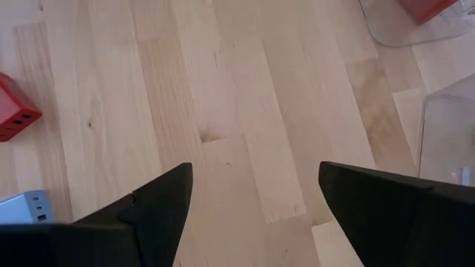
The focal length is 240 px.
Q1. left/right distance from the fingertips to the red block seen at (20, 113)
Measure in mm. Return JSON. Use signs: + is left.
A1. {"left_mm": 219}

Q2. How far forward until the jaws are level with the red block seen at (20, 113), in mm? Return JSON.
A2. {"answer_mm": 126}

